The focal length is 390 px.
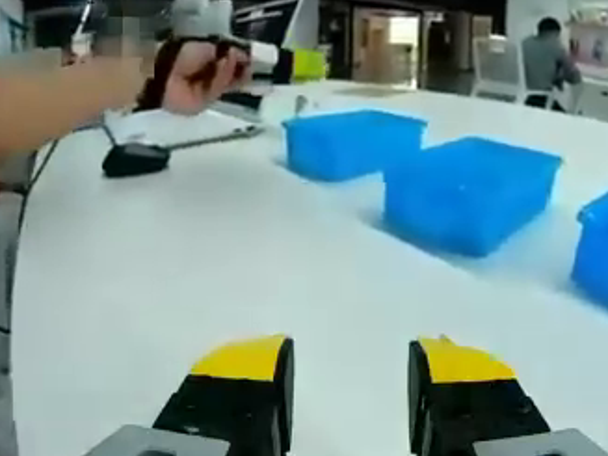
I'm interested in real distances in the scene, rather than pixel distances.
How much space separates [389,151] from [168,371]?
383mm

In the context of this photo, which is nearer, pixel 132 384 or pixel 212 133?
pixel 132 384

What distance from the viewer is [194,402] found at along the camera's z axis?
0.262ft

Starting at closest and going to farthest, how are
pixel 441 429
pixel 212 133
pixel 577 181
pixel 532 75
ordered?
pixel 441 429, pixel 577 181, pixel 212 133, pixel 532 75

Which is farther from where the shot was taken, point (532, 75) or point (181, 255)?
point (532, 75)

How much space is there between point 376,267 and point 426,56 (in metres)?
4.478

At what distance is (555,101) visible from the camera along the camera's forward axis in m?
2.266

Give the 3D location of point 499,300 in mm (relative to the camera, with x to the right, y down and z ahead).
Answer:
(127, 53, 237)

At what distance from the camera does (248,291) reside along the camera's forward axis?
0.266 meters

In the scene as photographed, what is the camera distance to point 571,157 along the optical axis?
0.513m

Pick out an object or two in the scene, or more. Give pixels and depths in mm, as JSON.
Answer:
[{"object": "white table", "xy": [304, 283], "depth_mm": 273}]

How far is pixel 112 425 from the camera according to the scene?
159 millimetres

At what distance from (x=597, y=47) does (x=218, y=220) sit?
3974 millimetres

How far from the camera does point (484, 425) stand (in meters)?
0.067

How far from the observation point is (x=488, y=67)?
92.37 inches

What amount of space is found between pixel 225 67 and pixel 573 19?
13.151 feet

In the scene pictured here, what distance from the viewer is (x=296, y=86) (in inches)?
53.89

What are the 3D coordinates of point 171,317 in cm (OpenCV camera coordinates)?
(-8.5, 5.9, 23.9)
